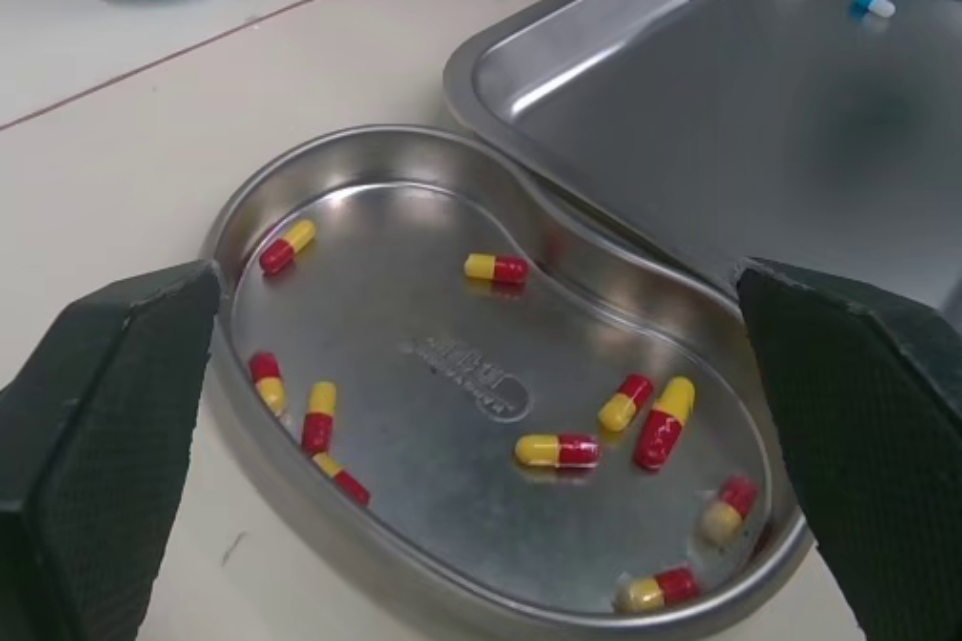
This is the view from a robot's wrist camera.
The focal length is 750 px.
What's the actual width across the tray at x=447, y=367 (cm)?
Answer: Somewhere near 11.3 cm.
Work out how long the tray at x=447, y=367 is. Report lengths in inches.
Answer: 6.5 in end to end.
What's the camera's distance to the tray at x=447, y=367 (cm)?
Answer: It's roughly 21.5 cm from the lens.
